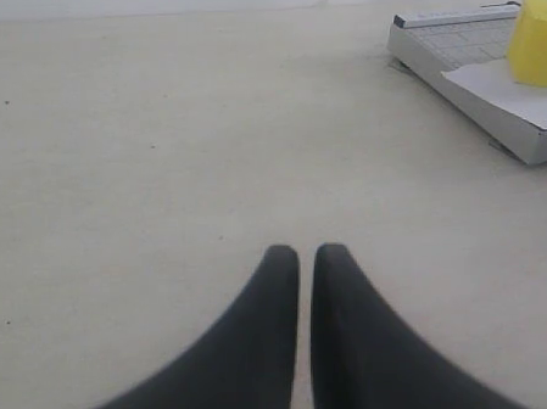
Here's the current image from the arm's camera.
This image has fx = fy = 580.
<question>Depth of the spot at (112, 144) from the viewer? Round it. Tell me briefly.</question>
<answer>It's about 46 cm away.</answer>
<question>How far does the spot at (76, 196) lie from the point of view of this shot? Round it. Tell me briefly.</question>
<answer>41 cm from the camera.</answer>
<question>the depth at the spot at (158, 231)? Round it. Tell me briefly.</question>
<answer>Approximately 39 cm.</answer>
